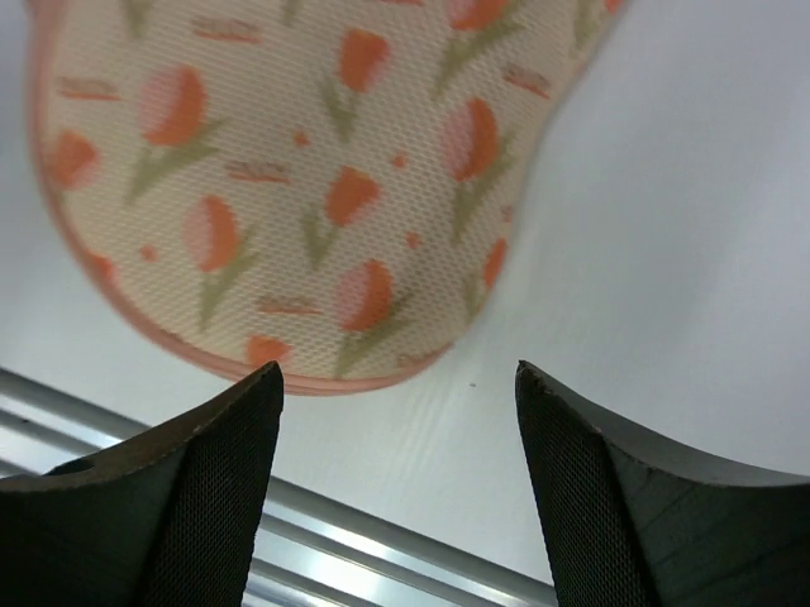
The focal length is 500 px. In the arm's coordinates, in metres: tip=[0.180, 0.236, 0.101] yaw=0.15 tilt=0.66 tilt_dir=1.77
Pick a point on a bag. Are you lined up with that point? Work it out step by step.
Bag: pixel (282, 180)
Where the gripper would land, going straight down: (402, 329)
Gap right in the picture ~ -0.044 m
Gap up in the picture ~ 0.058 m
Picture right, in the arm's axes = (cos(yaw), sin(yaw)) = (cos(0.15), sin(0.15)) = (0.989, 0.149)
Picture up, in the arm's axes = (-sin(yaw), cos(yaw)) = (-0.149, 0.989)
Move = gap right * picture right + gap up * picture up = -0.044 * (0.989, 0.149) + 0.058 * (-0.149, 0.989) = (-0.052, 0.051) m
New position = tip + move = (0.180, 0.236) + (-0.052, 0.051) = (0.128, 0.287) m
Length of the move = sqrt((-0.052)**2 + 0.051**2) = 0.073 m
Lined up (within 0.02 m)? 0.073 >= 0.02, so no
